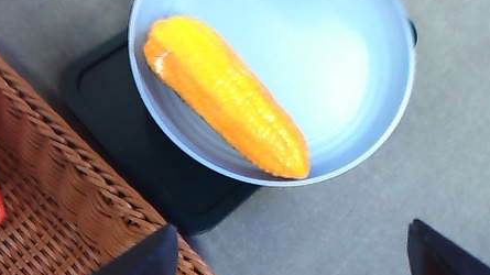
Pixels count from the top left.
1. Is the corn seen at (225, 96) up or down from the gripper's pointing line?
down
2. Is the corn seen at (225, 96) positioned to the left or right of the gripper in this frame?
left
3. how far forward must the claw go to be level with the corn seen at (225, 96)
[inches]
8.1 inches
